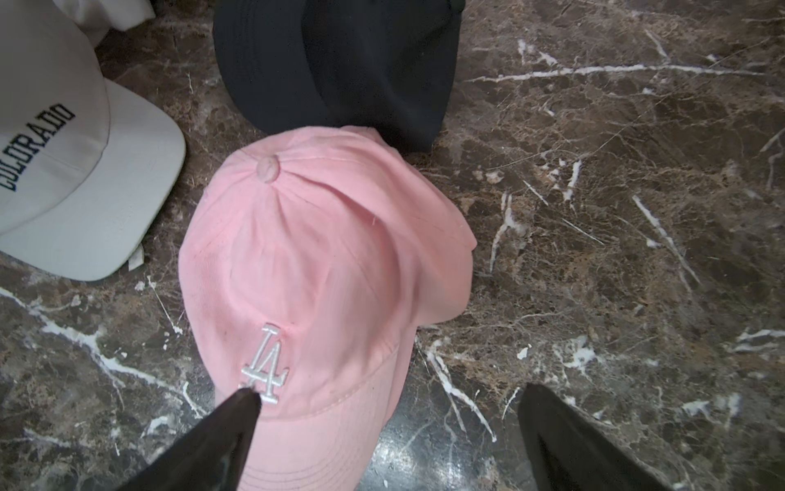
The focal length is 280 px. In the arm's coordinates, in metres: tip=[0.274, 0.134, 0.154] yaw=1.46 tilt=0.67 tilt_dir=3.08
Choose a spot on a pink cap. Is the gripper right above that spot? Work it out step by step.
Pink cap: at (325, 253)
Spot straight below the gripper: (398, 356)
Error right in the image ≈ -0.041 m
Error up in the image ≈ 0.058 m
Image right, in the arm's axes = (cos(yaw), sin(yaw)) = (cos(1.46), sin(1.46)) = (0.111, 0.994)
Image up, in the arm's axes = (-sin(yaw), cos(yaw)) = (-0.994, 0.111)
Move = error right × image right + error up × image up = -0.041 × (0.111, 0.994) + 0.058 × (-0.994, 0.111) = (-0.062, -0.034) m
New position = tip + move = (0.274, 0.134) + (-0.062, -0.034) = (0.212, 0.100) m
Distance to move = √((-0.062)² + (-0.034)²) = 0.071 m
Lined up (within 0.02 m)? 0.071 ≥ 0.02, so no
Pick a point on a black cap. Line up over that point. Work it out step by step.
Black cap: at (290, 64)
Spot straight below the gripper: (398, 356)
Error right in the image ≈ -0.098 m
Error up in the image ≈ 0.230 m
Image right, in the arm's axes = (cos(yaw), sin(yaw)) = (cos(1.46), sin(1.46)) = (0.111, 0.994)
Image up, in the arm's axes = (-sin(yaw), cos(yaw)) = (-0.994, 0.111)
Move = error right × image right + error up × image up = -0.098 × (0.111, 0.994) + 0.230 × (-0.994, 0.111) = (-0.239, -0.072) m
New position = tip + move = (0.274, 0.134) + (-0.239, -0.072) = (0.035, 0.062) m
Distance to move = √((-0.239)² + (-0.072)²) = 0.250 m
Lined up before moving (within 0.02 m)? 0.250 ≥ 0.02, so no
